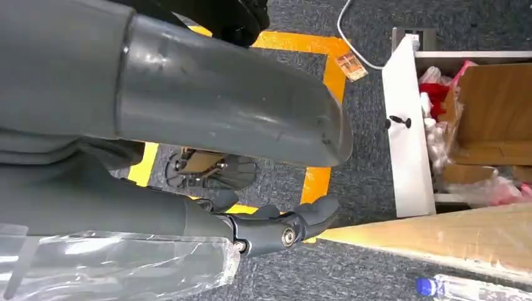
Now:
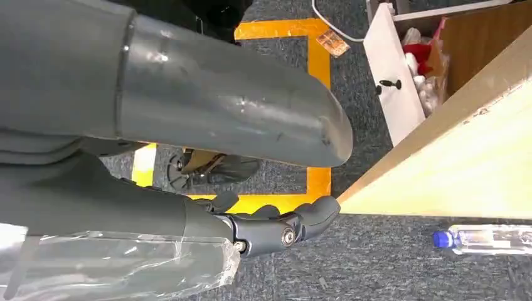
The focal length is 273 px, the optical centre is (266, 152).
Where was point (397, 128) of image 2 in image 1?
[400, 166]
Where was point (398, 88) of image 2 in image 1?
[407, 127]
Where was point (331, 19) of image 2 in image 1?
[354, 41]
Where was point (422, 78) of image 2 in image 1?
[433, 122]
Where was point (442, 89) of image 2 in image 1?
[452, 137]
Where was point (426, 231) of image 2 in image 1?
[411, 274]
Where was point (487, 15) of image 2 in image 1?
[510, 70]
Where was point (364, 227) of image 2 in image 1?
[349, 258]
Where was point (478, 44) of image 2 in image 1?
[496, 97]
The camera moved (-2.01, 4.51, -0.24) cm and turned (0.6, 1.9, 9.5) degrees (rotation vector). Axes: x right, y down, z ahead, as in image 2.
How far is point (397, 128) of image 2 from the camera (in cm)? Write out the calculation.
Same point in image 1: (400, 166)
Lens distortion: small
Without the rotation = (400, 166) rotated by (-0.6, -1.9, -9.5) degrees = (390, 147)
Shift in y = 147 − 128 = 19 px
Pixels from centre = 147 − 152 = -5 px
Depth = (focal length × move down − pixels from centre × move ahead) ÷ shift = (273 × 4.51 − (-5) × (-0.24)) ÷ 19 = (1231.23 − 1.2) ÷ 19 = 1230.03 ÷ 19 = 64.7 cm
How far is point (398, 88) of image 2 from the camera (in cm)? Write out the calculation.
Same point in image 1: (407, 127)
Lens distortion: small
Without the rotation = (407, 127) rotated by (-0.6, -1.9, -9.5) degrees = (390, 108)
Shift in y = 108 − 88 = 20 px
Pixels from centre = 108 − 152 = -44 px
Depth = (focal length × move down − pixels from centre × move ahead) ÷ shift = (273 × 4.51 − (-44) × (-0.24)) ÷ 20 = (1231.23 − 10.56) ÷ 20 = 1220.67 ÷ 20 = 61.0 cm
